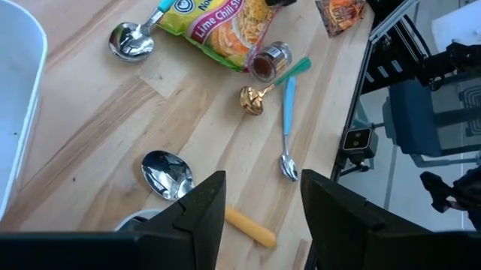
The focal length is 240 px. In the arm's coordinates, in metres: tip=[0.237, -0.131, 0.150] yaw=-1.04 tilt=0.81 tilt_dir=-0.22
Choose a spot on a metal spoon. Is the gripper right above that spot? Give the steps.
Metal spoon: pixel (166, 169)
Where the gripper would land: (162, 184)
Error right in the image ≈ 0.002 m
Error up in the image ≈ 0.014 m
Image right, in the arm's axes = (cos(yaw), sin(yaw)) = (cos(-1.04), sin(-1.04)) = (0.506, -0.862)
Image up, in the arm's axes = (-sin(yaw), cos(yaw)) = (0.862, 0.506)
Move = error right * image right + error up * image up = 0.002 * (0.506, -0.862) + 0.014 * (0.862, 0.506) = (0.013, 0.005) m
Target = tip + move = (0.237, -0.131) + (0.013, 0.005) = (0.250, -0.126) m
Length of the move = sqrt(0.013^2 + 0.005^2) = 0.014 m
Lined up (within 0.02 m)? 0.014 < 0.02, so yes
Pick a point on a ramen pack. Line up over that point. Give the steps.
Ramen pack: pixel (222, 25)
Where the gripper would land: (162, 184)
Error right in the image ≈ 0.049 m
Error up in the image ≈ 0.176 m
Image right, in the arm's axes = (cos(yaw), sin(yaw)) = (cos(-1.04), sin(-1.04)) = (0.506, -0.862)
Image up, in the arm's axes = (-sin(yaw), cos(yaw)) = (0.862, 0.506)
Move = error right * image right + error up * image up = 0.049 * (0.506, -0.862) + 0.176 * (0.862, 0.506) = (0.177, 0.047) m
Target = tip + move = (0.237, -0.131) + (0.177, 0.047) = (0.414, -0.084) m
Length of the move = sqrt(0.177^2 + 0.047^2) = 0.183 m
Lined up before the move (within 0.02 m)? 0.183 >= 0.02, so no
